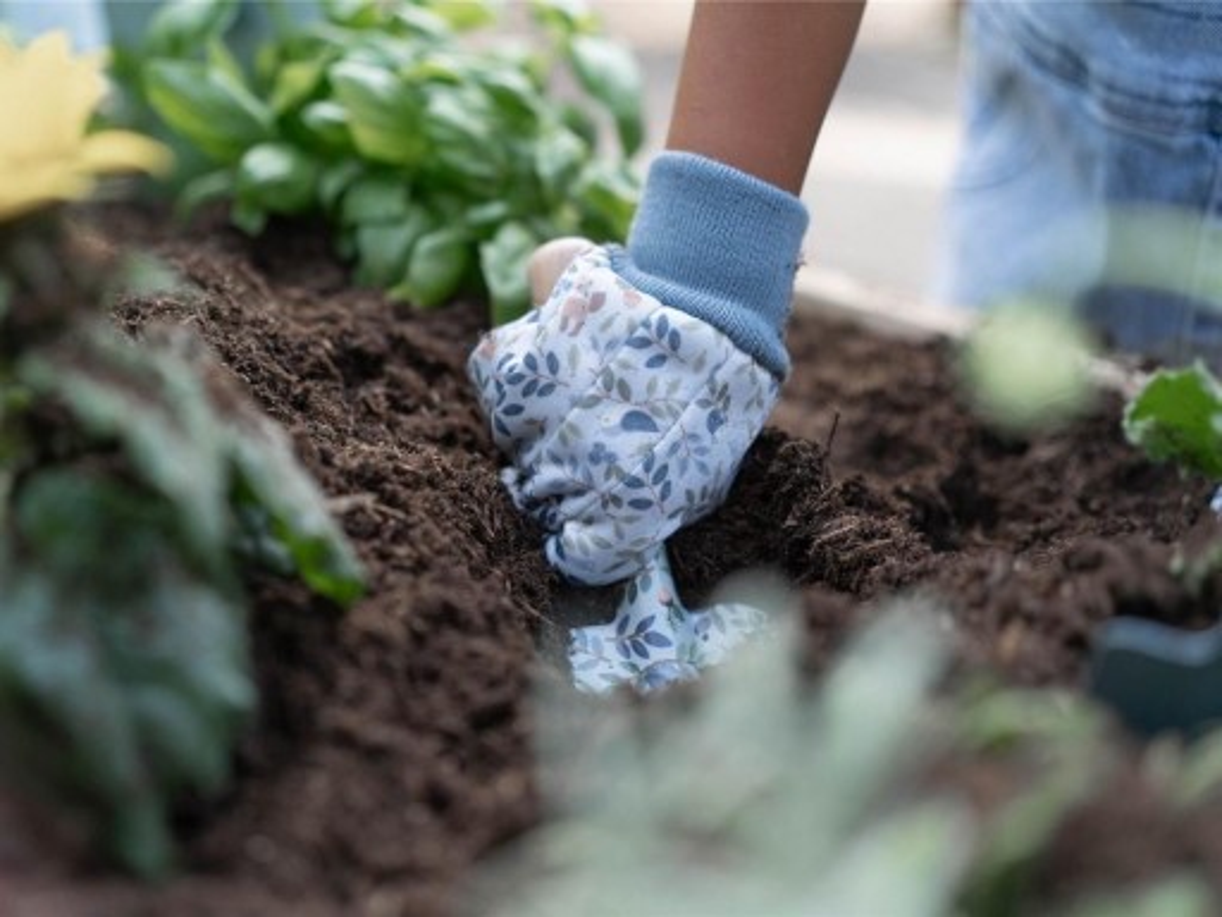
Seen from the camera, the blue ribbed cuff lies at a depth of 988 mm.
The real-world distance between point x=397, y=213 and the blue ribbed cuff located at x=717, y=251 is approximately 311 mm.
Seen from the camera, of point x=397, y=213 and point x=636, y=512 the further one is point x=397, y=213.
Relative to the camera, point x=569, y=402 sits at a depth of 987 mm.
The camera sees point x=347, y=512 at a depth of 885 mm.
